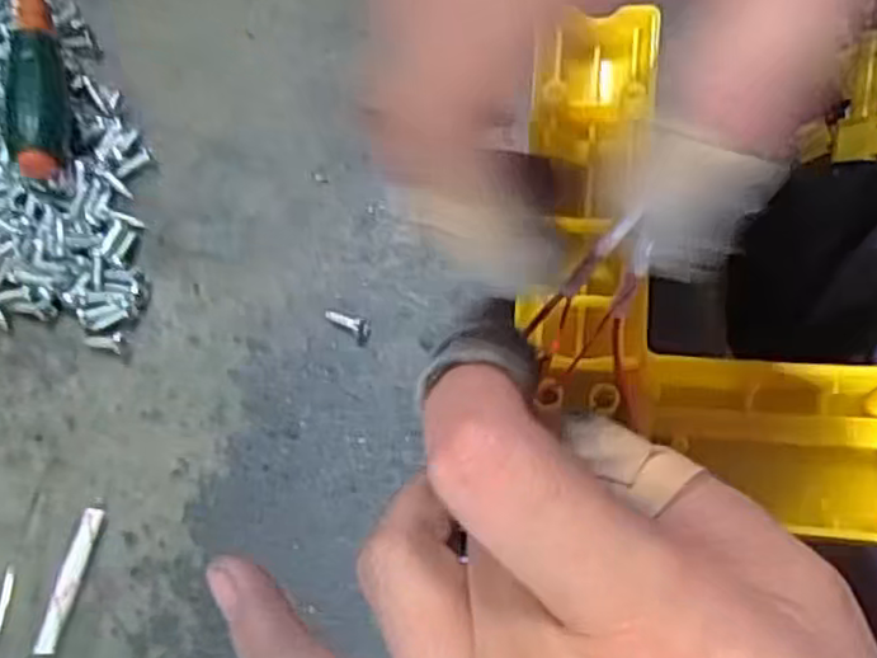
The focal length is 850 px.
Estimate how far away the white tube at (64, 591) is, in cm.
22.4
